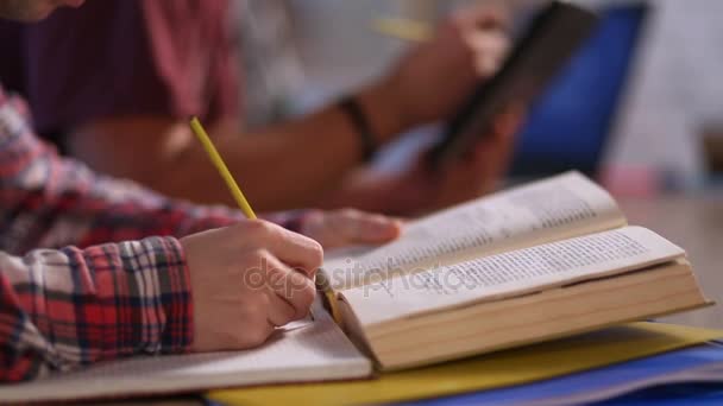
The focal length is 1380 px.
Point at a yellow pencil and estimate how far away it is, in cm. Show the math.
Pixel: (247, 208)
Edges: (190, 120), (340, 319)
Size in pixels = sqrt((340 - 190)^2 + (319 - 120)^2) = 249 px
Actual size ≈ 17.2 cm
Depth = focal length * actual size / size in pixels = 1380 * 17.2 / 249 = 95.3 cm
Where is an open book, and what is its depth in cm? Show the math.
Pixel: (509, 276)
Edges: (331, 304), (680, 251)
Size in pixels = sqrt((680 - 331)^2 + (304 - 251)^2) = 353 px
Actual size ≈ 22.5 cm
Depth = focal length * actual size / size in pixels = 1380 * 22.5 / 353 = 88.0 cm
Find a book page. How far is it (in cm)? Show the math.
Pixel: (511, 274)
Edges: (352, 305), (680, 248)
Size in pixels = sqrt((680 - 352)^2 + (305 - 248)^2) = 333 px
Actual size ≈ 21.3 cm
Depth = focal length * actual size / size in pixels = 1380 * 21.3 / 333 = 88.3 cm
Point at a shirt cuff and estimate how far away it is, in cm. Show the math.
Pixel: (171, 293)
Edges: (164, 238), (180, 351)
Size in pixels = sqrt((180 - 164)^2 + (351 - 238)^2) = 114 px
Actual size ≈ 7.3 cm
Depth = focal length * actual size / size in pixels = 1380 * 7.3 / 114 = 88.4 cm
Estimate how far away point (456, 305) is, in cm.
85.0
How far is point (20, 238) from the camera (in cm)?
120.8
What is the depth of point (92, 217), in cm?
123.0
